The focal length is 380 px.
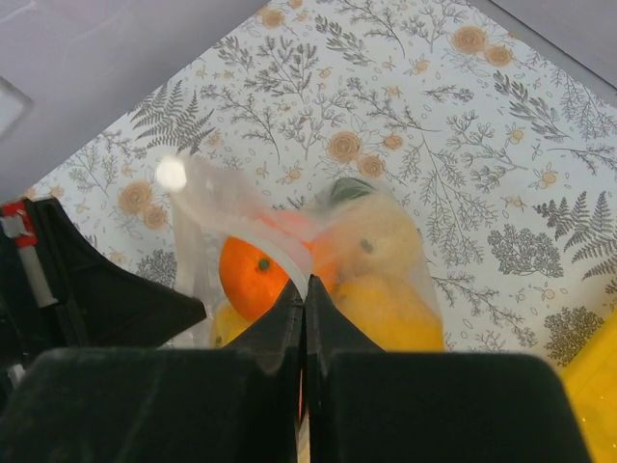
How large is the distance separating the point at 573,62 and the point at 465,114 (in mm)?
146

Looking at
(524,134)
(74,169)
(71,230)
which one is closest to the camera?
(71,230)

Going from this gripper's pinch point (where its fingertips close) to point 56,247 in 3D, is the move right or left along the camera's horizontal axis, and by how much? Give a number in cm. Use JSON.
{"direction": "left", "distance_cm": 12.0}

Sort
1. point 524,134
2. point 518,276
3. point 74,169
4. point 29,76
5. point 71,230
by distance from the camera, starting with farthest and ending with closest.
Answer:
point 74,169
point 29,76
point 524,134
point 518,276
point 71,230

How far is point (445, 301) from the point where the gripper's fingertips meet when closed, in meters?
0.269

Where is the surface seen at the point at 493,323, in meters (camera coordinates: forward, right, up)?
(0.363, 0.178, -0.085)

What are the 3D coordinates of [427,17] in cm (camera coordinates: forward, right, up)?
(47.0, 14.9, 27.3)

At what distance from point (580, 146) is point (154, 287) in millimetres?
434

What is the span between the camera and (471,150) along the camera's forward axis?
0.413 meters

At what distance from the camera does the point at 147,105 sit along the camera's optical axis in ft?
1.661

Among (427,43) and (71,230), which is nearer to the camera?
(71,230)

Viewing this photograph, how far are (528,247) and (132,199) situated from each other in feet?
1.487

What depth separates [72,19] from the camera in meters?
0.425

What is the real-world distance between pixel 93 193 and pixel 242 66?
254 mm

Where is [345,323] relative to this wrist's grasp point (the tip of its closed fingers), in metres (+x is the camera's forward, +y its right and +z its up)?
(-0.054, 0.011, -0.003)

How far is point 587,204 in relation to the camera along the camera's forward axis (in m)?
0.378

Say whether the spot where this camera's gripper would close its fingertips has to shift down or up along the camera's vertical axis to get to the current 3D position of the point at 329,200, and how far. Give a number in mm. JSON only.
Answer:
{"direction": "up", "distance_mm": 59}

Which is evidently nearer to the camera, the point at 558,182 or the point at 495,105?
the point at 558,182

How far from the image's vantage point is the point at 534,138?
1.330ft

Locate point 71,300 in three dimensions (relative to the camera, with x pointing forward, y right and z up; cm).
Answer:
(18.5, -11.7, -3.2)

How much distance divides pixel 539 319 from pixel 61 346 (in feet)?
1.258

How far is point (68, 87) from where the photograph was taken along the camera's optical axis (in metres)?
0.480

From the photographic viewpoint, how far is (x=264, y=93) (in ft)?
1.574

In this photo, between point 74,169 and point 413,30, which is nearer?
point 413,30

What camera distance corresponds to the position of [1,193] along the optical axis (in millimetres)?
521

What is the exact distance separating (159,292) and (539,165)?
38.9cm

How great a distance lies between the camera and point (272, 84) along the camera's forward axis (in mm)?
481
